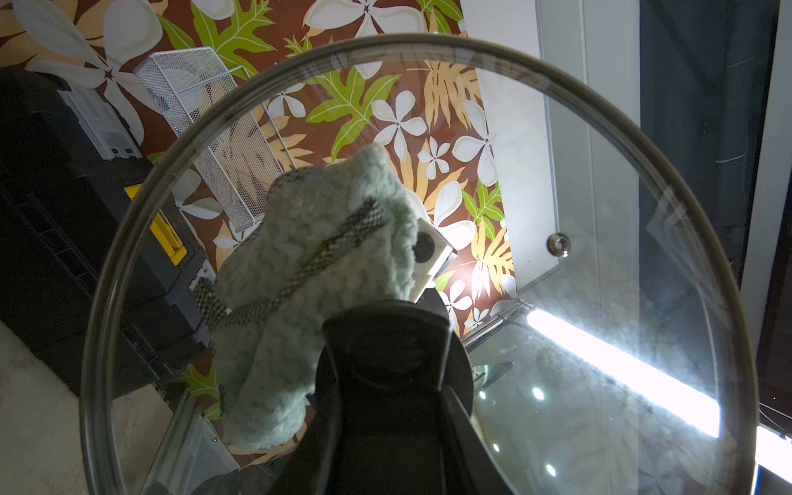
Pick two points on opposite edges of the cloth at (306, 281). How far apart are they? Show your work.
True size ≈ 14.1 cm
Edges: (219, 387), (395, 175)
Size in the image = √((395 - 219)² + (387 - 175)²) = 276 px
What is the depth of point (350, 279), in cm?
12.1
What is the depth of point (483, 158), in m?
0.785
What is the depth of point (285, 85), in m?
0.148
